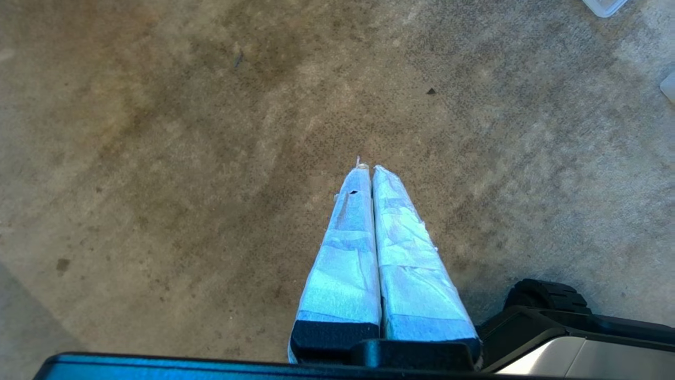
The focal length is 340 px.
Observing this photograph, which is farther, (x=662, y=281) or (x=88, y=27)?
(x=662, y=281)

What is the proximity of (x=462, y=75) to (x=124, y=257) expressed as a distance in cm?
64.2

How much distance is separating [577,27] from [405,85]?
305 mm

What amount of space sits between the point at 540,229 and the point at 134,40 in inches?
29.41

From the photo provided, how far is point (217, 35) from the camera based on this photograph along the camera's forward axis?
0.554 meters

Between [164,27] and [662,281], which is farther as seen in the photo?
[662,281]

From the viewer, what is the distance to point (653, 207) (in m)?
0.585

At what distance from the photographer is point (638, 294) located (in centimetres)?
59.4

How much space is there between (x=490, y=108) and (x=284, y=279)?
1.478ft

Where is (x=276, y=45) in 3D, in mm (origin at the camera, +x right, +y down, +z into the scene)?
(-98, -246, 557)

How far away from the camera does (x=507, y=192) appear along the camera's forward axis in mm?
578

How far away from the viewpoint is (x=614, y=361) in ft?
1.092

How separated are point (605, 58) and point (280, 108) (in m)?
0.552

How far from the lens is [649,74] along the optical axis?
22.50 inches

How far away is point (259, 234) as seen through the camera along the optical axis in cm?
57.4

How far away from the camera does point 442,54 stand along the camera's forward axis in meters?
0.563

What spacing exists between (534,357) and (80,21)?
0.780 meters

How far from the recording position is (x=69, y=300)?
1.889 feet

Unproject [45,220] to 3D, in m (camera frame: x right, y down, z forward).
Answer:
(-0.485, 0.041, 0.567)

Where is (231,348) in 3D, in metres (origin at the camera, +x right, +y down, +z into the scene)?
(-0.180, 0.262, 0.587)
